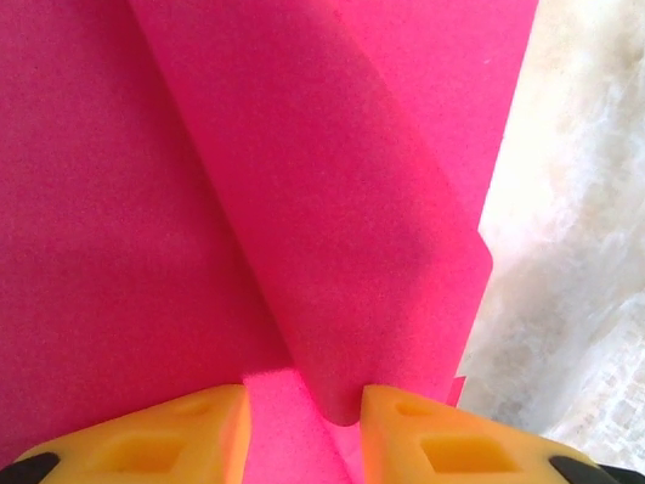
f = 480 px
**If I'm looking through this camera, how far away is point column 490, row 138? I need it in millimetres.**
108 mm

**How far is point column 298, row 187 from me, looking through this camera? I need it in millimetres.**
80 mm

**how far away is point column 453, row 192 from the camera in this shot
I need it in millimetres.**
103 mm

